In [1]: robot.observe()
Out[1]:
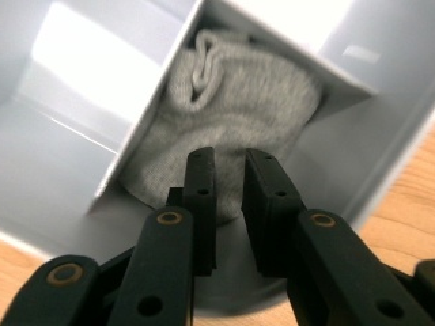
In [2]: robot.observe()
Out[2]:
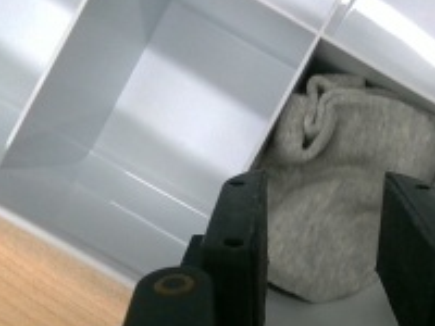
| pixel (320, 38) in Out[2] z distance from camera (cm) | 13.2 |
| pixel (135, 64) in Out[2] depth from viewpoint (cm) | 19.3 |
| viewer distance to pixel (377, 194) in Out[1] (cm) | 7.4 |
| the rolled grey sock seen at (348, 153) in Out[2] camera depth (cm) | 14.6 |
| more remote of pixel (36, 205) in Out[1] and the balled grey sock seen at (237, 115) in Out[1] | balled grey sock seen at (237, 115) in Out[1] |
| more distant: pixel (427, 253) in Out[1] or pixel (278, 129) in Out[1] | pixel (427, 253) in Out[1] |
